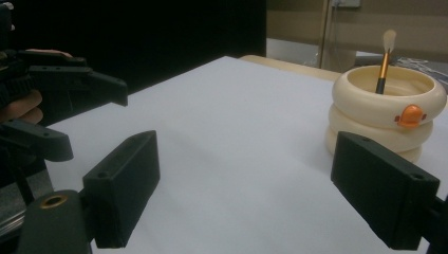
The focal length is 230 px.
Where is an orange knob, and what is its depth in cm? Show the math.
Position in the image: (411, 114)
Edge pixels: (405, 127), (418, 107)
Span in pixels = sqrt((418 - 405)^2 + (127 - 107)^2) = 24 px
Actual span: about 2.1 cm
Distance from the camera = focal length * actual span / span in pixels = 230 * 2.1 / 24 = 20.1 cm
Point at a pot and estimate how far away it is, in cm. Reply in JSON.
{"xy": [386, 110], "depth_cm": 21.7}
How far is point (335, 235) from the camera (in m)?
0.21
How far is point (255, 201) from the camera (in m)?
0.26
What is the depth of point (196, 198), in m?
0.27
